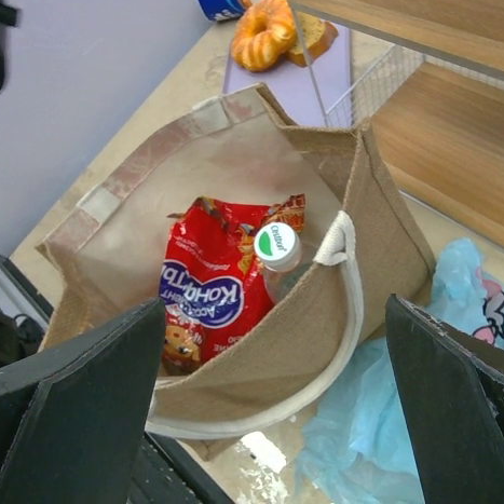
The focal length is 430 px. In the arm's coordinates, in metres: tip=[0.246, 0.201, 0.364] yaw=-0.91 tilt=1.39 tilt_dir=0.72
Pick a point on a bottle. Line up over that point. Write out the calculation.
Bottle: pixel (284, 255)
Going straight down, the gripper lands at: (370, 405)
Gap right in the image ≈ -0.035 m
Gap up in the image ≈ 0.087 m
Image right, in the arm's axes = (cos(yaw), sin(yaw)) = (cos(-0.91), sin(-0.91)) = (0.614, -0.790)
Image up, in the arm's axes = (-sin(yaw), cos(yaw)) = (0.790, 0.614)
Move = gap right × image right + gap up × image up = -0.035 × (0.614, -0.790) + 0.087 × (0.790, 0.614) = (0.047, 0.081) m
New position = tip + move = (0.246, 0.201) + (0.047, 0.081) = (0.293, 0.282) m
Distance to move = √(0.047² + 0.081²) = 0.094 m
Lined up to begin with (within 0.02 m)? 0.094 ≥ 0.02, so no
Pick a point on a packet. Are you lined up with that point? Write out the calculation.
Packet: pixel (212, 293)
Going straight down, the gripper lands at: (370, 405)
Gap right in the image ≈ -0.148 m
Gap up in the image ≈ 0.116 m
Image right, in the arm's axes = (cos(yaw), sin(yaw)) = (cos(-0.91), sin(-0.91)) = (0.614, -0.790)
Image up, in the arm's axes = (-sin(yaw), cos(yaw)) = (0.790, 0.614)
Move = gap right × image right + gap up × image up = -0.148 × (0.614, -0.790) + 0.116 × (0.790, 0.614) = (0.001, 0.188) m
New position = tip + move = (0.246, 0.201) + (0.001, 0.188) = (0.247, 0.389) m
Distance to move = √(0.001² + 0.188²) = 0.188 m
Lined up (within 0.02 m)? 0.188 ≥ 0.02, so no
